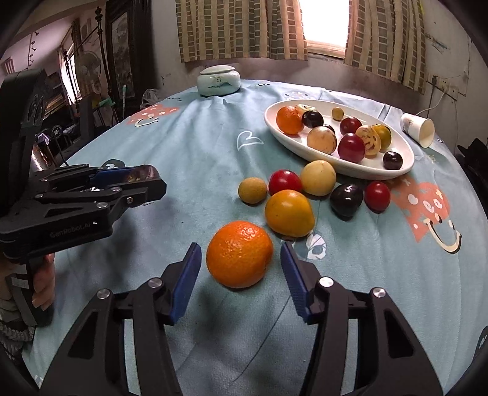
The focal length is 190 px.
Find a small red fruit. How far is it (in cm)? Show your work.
Position in the image: (283, 179)
Opposite edges: (268, 183), (300, 179)
Size in pixels = √((300 - 268)² + (183 - 179)²) = 32 px
Physical size ≈ 3.1 cm
Distance from the camera = focal length · physical size / size in pixels = 190 · 3.1 / 32 = 18.4 cm
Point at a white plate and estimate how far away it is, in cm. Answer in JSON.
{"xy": [363, 169], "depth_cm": 16.3}
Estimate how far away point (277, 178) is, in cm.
17.8
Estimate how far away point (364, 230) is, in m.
0.150
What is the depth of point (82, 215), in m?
0.069
